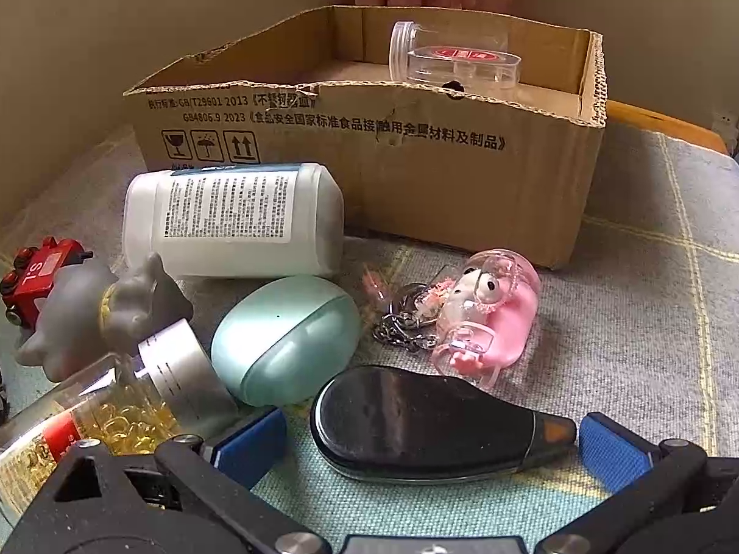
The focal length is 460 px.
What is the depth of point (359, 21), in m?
0.356
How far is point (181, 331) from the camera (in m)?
0.127
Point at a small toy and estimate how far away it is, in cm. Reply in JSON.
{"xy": [95, 312], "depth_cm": 13.6}
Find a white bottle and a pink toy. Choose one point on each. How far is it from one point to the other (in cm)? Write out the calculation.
White bottle: pixel (230, 221), depth ≈ 14.8 cm
Pink toy: pixel (484, 320), depth ≈ 16.1 cm
Difference in the image plane ≈ 9.7 cm
Depth difference = 16.1 - 14.8 = 1.3 cm
Total distance = sqrt(difference in the image plane^2 + depth difference^2) = sqrt(9.7^2 + 1.3^2) = 9.8 cm
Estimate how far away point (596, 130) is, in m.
0.151
